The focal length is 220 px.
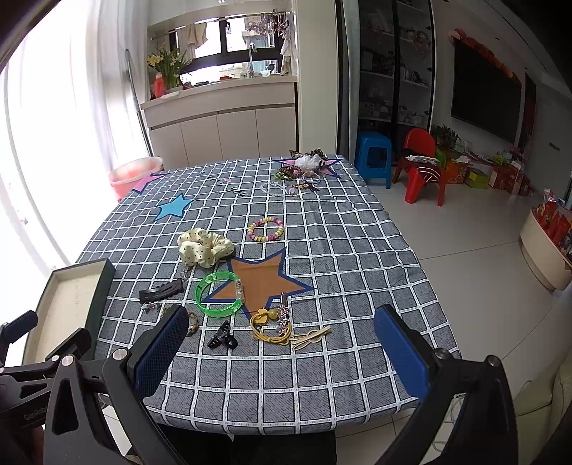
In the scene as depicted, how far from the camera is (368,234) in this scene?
40.8cm

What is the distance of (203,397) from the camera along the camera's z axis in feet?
0.656

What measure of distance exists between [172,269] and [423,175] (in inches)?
66.44

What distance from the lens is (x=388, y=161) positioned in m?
1.544

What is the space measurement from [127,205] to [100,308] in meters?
0.396

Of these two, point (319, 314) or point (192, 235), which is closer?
point (319, 314)

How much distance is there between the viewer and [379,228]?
41.9 cm

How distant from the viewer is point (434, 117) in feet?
5.528

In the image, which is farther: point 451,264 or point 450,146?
point 450,146

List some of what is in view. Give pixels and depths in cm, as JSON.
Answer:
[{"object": "blue stool", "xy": [374, 157], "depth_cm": 157.8}]

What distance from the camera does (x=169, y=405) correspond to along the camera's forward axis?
7.31 inches

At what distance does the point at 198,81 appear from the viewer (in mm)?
1569

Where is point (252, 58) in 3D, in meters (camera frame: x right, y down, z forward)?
(-0.250, -1.680, 1.450)

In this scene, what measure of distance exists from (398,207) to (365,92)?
1.045 m

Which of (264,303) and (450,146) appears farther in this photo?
(450,146)

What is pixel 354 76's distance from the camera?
1.087 m

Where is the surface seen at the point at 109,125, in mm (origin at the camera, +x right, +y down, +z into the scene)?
(-1079, -754, 918)

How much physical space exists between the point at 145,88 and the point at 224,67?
0.772 m
